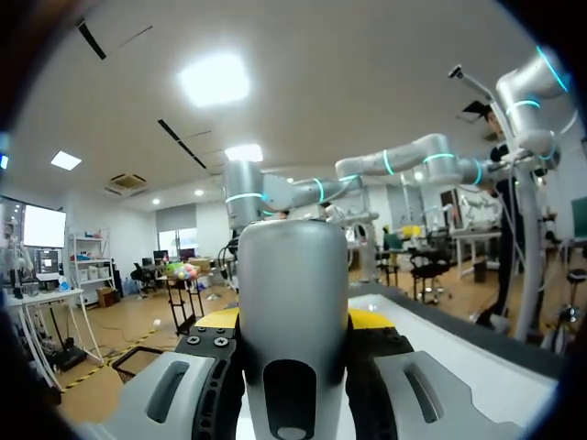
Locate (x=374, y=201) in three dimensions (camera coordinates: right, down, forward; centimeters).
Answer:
(202.0, -67.0, 481.9)

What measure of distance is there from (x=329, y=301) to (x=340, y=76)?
7.527 feet

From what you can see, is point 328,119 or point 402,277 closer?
point 328,119

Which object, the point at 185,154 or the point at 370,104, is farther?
the point at 185,154

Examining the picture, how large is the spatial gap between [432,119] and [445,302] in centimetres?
277.7

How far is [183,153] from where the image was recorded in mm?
2636

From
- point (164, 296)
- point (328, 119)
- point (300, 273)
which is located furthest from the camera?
point (164, 296)

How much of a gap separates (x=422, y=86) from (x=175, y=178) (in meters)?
4.64

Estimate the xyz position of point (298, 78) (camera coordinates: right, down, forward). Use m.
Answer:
(0.007, -1.565, 1.614)

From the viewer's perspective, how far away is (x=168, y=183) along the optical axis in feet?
11.81

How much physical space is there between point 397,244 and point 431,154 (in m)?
2.04

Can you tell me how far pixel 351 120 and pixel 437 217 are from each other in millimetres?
3589

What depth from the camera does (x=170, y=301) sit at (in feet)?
5.76

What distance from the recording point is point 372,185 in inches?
191.07

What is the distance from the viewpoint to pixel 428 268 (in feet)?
6.65

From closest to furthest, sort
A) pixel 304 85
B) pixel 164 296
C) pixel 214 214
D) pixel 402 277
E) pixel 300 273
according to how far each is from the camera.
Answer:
pixel 300 273
pixel 304 85
pixel 402 277
pixel 164 296
pixel 214 214

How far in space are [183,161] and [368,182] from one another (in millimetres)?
4215

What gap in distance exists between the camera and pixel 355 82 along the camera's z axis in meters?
1.69

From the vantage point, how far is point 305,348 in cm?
6.6

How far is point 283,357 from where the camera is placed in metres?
0.07

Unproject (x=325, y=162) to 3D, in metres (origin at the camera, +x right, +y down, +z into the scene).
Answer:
(0.592, -1.391, 4.045)

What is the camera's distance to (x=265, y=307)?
71mm

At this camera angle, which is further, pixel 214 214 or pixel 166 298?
pixel 214 214
